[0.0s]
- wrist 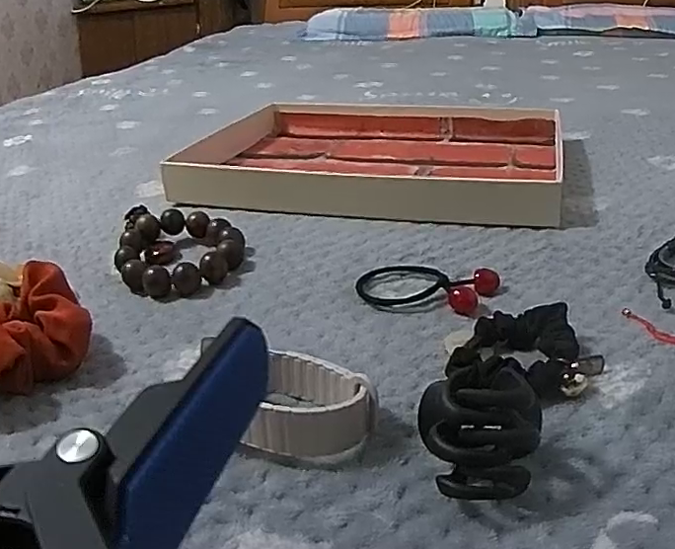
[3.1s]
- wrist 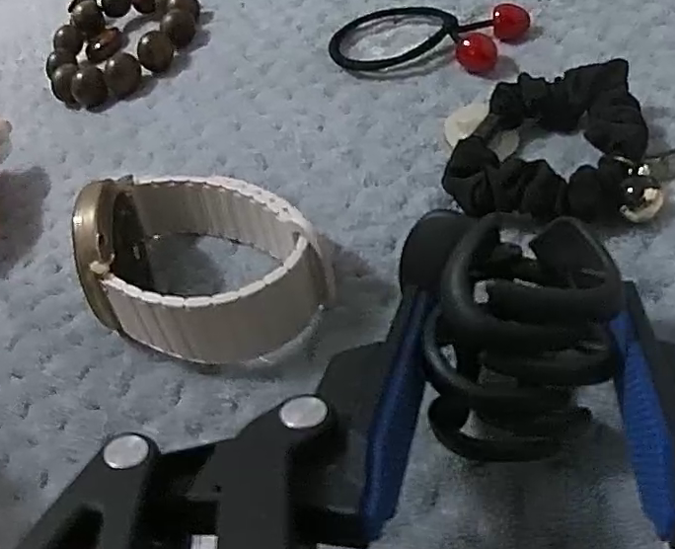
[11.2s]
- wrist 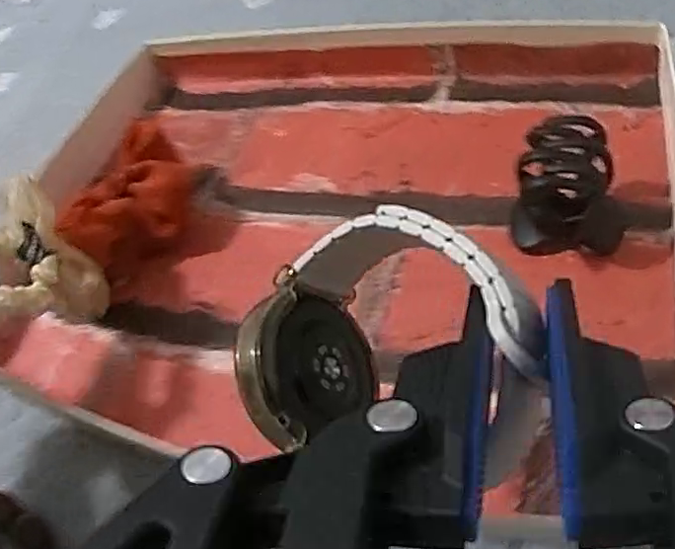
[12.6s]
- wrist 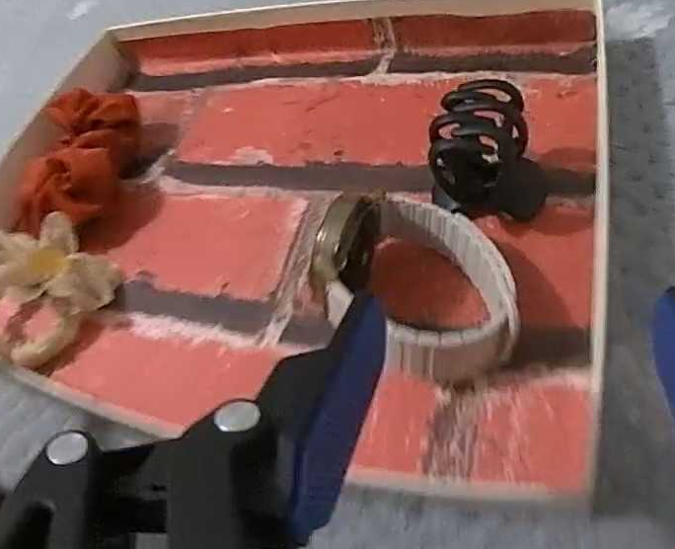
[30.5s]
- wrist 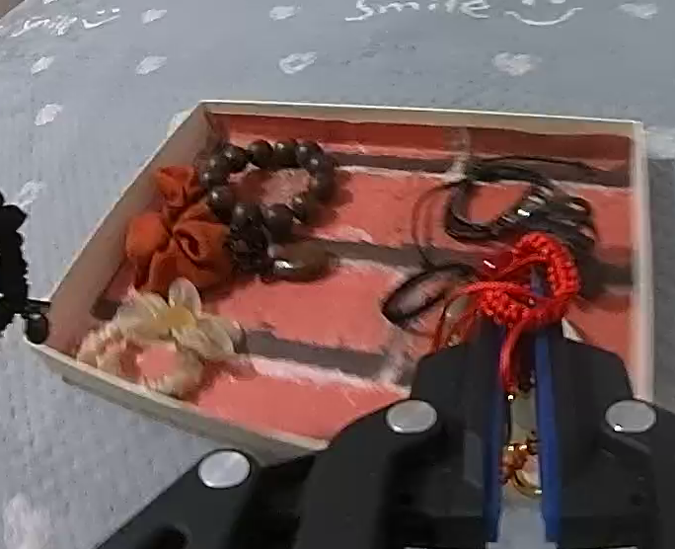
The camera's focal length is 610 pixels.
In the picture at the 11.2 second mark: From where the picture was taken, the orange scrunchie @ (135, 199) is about 28.4 cm away.
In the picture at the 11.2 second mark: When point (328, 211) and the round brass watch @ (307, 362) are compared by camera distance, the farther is point (328, 211).
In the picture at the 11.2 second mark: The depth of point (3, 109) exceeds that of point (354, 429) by 40.5 cm.
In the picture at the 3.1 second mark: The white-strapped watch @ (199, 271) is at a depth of 18.7 cm.
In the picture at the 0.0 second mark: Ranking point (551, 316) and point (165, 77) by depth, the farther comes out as point (165, 77).
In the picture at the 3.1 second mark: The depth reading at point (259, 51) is 26.4 cm.
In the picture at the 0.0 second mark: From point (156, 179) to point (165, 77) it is 69.5 cm.
